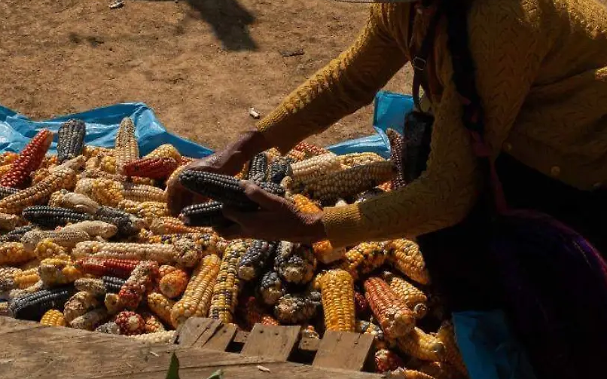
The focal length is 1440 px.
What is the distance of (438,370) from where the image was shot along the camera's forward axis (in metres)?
4.55

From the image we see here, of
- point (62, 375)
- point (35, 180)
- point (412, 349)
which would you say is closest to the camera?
point (62, 375)

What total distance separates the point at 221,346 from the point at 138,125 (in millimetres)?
2150

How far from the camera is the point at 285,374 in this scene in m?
3.68

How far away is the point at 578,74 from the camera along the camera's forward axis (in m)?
4.03

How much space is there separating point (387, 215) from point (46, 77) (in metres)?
2.86

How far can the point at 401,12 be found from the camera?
13.8 ft

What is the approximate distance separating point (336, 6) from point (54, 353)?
3.69 meters

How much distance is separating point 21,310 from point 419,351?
4.34 feet

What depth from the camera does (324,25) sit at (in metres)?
6.90

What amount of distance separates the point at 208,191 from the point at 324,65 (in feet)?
8.40

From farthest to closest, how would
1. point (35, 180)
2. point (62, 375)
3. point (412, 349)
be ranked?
point (35, 180) → point (412, 349) → point (62, 375)

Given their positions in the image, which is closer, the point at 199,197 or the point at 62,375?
the point at 62,375

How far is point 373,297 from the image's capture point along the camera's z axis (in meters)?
4.73

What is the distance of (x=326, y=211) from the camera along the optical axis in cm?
415

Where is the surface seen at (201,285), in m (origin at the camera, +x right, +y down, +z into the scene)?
(-0.33, 0.32, 4.76)

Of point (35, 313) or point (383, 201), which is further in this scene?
point (35, 313)

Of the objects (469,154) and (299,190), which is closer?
(469,154)

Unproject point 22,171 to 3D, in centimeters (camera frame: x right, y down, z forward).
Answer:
(-107, -7, 553)

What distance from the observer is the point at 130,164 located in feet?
17.8

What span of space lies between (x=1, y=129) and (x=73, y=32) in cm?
100

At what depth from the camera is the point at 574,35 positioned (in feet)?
13.1

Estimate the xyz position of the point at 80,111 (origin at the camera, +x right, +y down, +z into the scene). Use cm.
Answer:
(-95, -33, 620)
